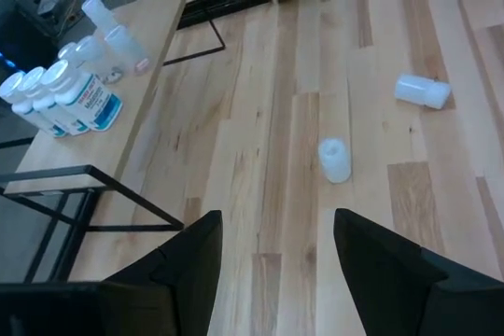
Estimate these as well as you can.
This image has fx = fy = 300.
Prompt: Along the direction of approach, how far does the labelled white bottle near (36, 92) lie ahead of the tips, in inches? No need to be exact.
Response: About 10 inches, forward only.

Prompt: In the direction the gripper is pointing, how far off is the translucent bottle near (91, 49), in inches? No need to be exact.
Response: Approx. 13 inches.

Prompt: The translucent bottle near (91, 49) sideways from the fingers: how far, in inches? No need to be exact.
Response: Looks like 9 inches to the left.

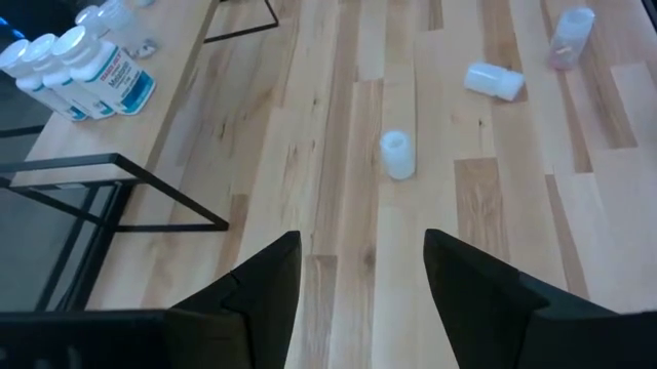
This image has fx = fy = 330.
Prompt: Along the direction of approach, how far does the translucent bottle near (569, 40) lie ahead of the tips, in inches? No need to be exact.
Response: About 12 inches, forward only.

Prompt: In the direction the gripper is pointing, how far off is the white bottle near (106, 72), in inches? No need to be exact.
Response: Approx. 10 inches.

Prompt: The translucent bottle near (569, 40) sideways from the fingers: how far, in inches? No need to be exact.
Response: Looks like 10 inches to the right.

